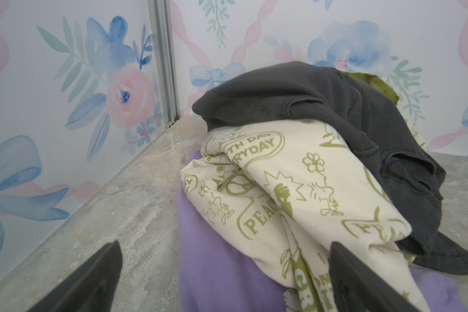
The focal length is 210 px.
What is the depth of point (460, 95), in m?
0.397
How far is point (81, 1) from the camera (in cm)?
32.0
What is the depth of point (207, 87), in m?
0.544
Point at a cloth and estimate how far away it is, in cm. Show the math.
Location: (279, 186)
Opposite edges: (262, 271), (374, 179)
Span in pixels = √((374 - 262)² + (271 - 179)²) = 145 px
Actual span ≈ 10.4 cm
Depth = focal length · actual span / span in pixels = 210 · 10.4 / 145 = 15.1 cm
